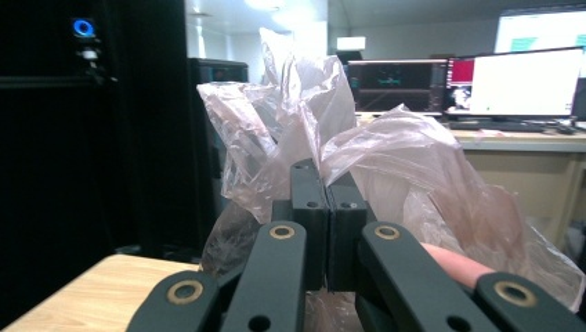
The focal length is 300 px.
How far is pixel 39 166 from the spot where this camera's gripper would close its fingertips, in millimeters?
1463

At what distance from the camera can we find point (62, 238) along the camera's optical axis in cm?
127.4

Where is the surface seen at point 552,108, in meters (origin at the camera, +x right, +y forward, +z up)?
(1.357, 1.558, 0.298)

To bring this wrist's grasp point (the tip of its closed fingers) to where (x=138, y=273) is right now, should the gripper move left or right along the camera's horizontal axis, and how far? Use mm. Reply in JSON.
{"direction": "left", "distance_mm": 338}

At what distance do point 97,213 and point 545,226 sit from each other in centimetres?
223.7

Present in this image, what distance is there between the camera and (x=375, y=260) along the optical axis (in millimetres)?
65

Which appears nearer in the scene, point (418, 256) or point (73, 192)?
point (418, 256)

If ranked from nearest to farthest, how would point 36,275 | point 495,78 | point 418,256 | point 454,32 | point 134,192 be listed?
point 418,256
point 36,275
point 134,192
point 495,78
point 454,32

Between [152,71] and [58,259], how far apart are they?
90.1 centimetres

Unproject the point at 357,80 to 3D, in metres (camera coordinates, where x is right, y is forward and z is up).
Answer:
(0.408, 1.887, 0.532)

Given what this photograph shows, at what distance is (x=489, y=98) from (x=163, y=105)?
171.2 cm

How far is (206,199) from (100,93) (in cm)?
68.3

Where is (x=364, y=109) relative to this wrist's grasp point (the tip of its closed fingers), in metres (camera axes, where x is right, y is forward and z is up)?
(0.447, 1.796, 0.360)

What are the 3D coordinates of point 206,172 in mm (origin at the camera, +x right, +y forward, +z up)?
(-431, 1511, -33)

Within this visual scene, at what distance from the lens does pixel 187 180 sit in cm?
146.7

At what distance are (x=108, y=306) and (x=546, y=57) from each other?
2.056 m

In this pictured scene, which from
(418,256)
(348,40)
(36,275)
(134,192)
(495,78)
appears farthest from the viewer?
(348,40)

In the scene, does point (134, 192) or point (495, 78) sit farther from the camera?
point (495, 78)

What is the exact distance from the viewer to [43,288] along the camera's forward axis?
122.2 centimetres

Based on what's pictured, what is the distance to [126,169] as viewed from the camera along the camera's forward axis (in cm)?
142.4

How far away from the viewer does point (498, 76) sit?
1.615 metres

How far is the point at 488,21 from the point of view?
12.037 ft

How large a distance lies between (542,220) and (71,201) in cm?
227.0

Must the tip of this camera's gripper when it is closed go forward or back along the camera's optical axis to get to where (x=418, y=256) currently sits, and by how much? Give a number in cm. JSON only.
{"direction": "back", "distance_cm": 4.9}

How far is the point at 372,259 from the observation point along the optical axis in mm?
66

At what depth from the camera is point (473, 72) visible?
1.660 m
